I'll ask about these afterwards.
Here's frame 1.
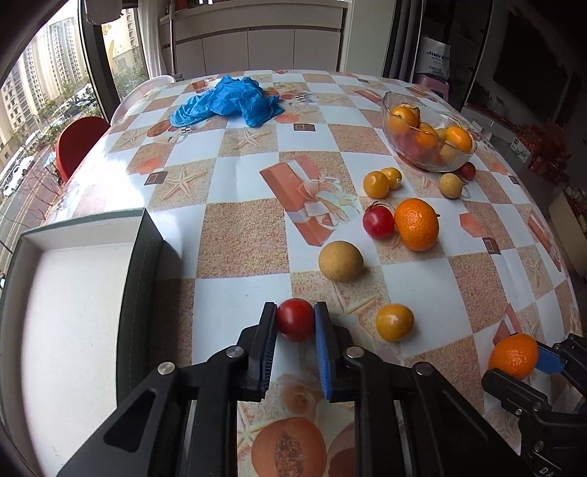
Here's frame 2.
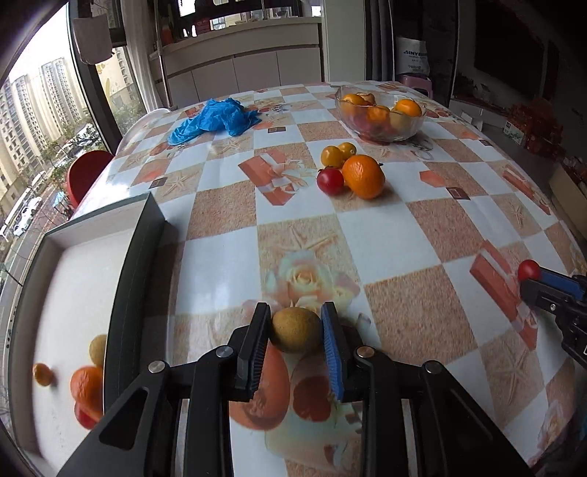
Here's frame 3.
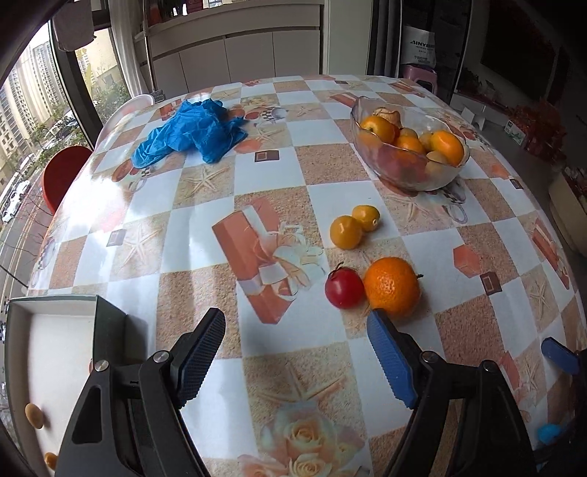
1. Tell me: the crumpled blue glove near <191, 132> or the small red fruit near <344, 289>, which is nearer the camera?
The small red fruit sits closer.
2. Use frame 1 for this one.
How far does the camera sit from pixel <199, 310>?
Roughly 126mm from the viewpoint.
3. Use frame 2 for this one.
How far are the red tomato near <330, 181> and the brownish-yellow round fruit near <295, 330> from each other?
About 125mm, straight-line.
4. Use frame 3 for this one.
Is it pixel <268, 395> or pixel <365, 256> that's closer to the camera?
Going with pixel <268, 395>.
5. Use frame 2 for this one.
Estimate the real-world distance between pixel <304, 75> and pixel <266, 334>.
About 1632mm apart.
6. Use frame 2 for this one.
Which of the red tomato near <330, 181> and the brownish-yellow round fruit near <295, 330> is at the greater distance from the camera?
That's the red tomato.
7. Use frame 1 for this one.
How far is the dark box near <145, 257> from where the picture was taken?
Maybe 120mm.
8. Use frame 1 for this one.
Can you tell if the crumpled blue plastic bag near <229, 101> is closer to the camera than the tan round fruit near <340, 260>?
Nope
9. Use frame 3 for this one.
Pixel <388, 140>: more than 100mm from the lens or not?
Yep
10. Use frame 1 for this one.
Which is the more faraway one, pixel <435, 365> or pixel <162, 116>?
My answer is pixel <162, 116>.
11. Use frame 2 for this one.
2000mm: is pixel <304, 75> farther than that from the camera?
Nope
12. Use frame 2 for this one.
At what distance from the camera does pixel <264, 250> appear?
Around 158mm.
